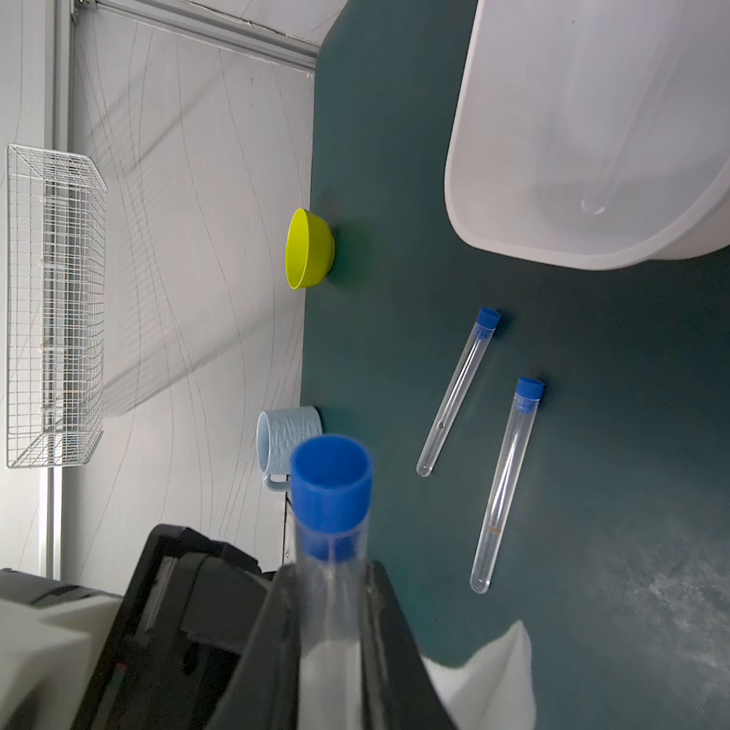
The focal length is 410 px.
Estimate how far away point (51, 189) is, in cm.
59.0
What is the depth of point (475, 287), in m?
0.334
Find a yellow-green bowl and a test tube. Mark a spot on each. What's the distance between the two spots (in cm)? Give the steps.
Yellow-green bowl: pixel (309, 234), depth ≈ 57.3 cm
Test tube: pixel (528, 391), depth ≈ 27.1 cm
Offset across the image ≈ 23.7 cm
Depth offset = 57.3 - 27.1 = 30.2 cm
Distance = √(offset across the image² + depth offset²) = √(23.7² + 30.2²) = 38.4 cm
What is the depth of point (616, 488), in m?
0.226
